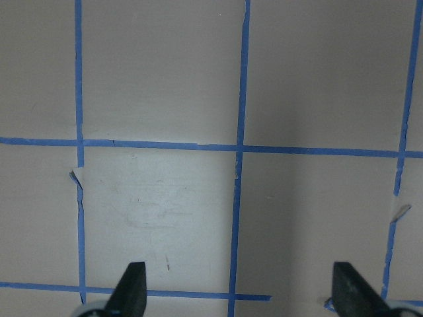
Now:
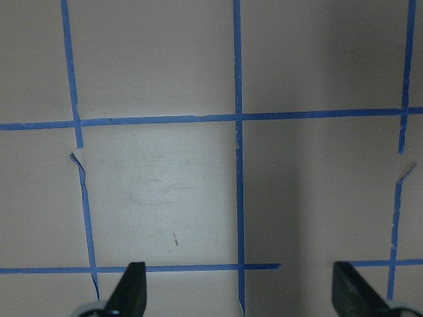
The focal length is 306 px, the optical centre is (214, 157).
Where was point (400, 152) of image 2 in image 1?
[395, 193]
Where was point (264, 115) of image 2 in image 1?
[264, 148]
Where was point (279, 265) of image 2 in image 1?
[270, 297]
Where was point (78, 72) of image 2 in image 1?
[85, 93]
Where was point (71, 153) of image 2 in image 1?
[71, 171]
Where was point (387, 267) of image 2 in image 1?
hidden
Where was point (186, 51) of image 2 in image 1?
[192, 81]
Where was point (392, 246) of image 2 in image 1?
[384, 286]
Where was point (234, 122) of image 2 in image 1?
[234, 153]
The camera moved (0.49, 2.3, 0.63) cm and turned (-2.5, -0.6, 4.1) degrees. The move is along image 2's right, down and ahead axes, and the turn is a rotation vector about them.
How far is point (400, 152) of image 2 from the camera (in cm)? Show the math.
In image 1: (395, 193)
Lens distortion: small
Corrected for the turn = (395, 193) rotated by (2.5, 0.6, -4.1) degrees = (400, 167)
Parallax in y = 167 - 152 = 15 px
Pixels from centre = 167 - 157 = 10 px
Depth = (focal length * move down - pixels from centre * move ahead) / parallax = (306 * 2.3 - 10 * 0.63) / 15 = (703.8 - 6.3) / 15 = 697.5 / 15 = 46.5 cm
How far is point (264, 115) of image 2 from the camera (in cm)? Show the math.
In image 1: (264, 148)
Lens distortion: small
Corrected for the turn = (264, 148) rotated by (2.5, 0.6, -4.1) degrees = (266, 131)
Parallax in y = 131 - 115 = 16 px
Pixels from centre = 131 - 157 = -26 px
Depth = (focal length * move down - pixels from centre * move ahead) / parallax = (306 * 2.3 - (-26) * 0.63) / 16 = (703.8 - (-16.38)) / 16 = 720.18 / 16 = 45.0 cm
